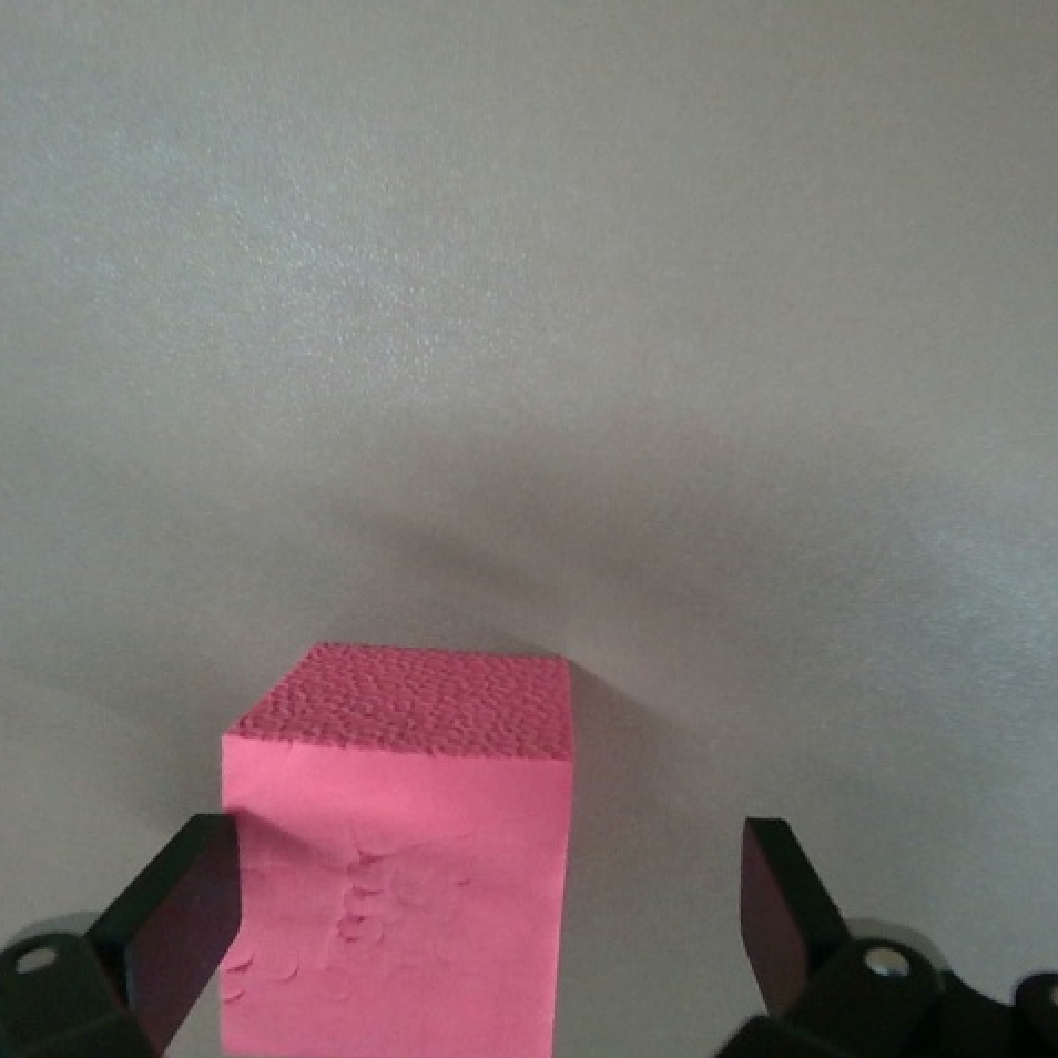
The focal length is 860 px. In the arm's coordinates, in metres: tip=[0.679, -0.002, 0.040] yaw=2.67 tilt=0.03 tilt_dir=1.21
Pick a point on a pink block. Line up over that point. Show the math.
Pink block: pixel (395, 781)
Where the gripper would land: (489, 866)
Offset right in the picture ≈ -0.014 m
Offset up in the picture ≈ 0.023 m
Picture right, in the arm's axes = (cos(yaw), sin(yaw)) = (cos(2.67), sin(2.67)) = (-0.891, 0.454)
Picture up, in the arm's axes = (-sin(yaw), cos(yaw)) = (-0.454, -0.891)
Move = offset right * picture right + offset up * picture up = -0.014 * (-0.891, 0.454) + 0.023 * (-0.454, -0.891) = (0.002, -0.027) m
Goal = tip + move = (0.679, -0.002) + (0.002, -0.027) = (0.681, -0.029) m
Length of the move = sqrt(0.002^2 + (-0.027)^2) = 0.027 m
Lined up before moving (within 0.02 m)? 0.027 >= 0.02, so no
